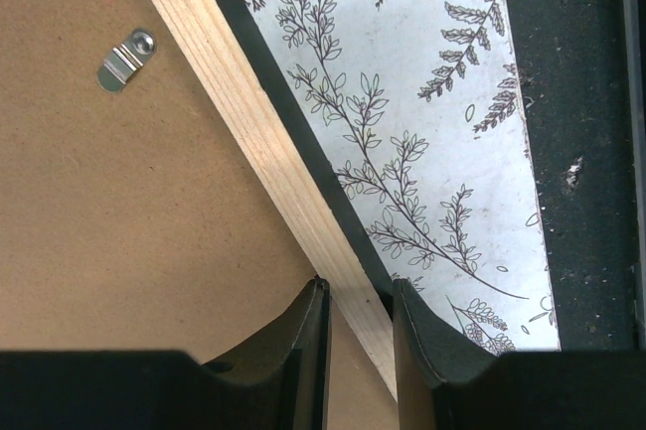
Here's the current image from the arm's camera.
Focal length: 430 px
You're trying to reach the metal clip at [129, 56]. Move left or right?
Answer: left
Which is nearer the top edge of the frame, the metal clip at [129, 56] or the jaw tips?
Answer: the metal clip at [129, 56]
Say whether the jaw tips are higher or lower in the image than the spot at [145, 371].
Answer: higher
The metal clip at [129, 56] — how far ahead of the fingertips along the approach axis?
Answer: 4 cm
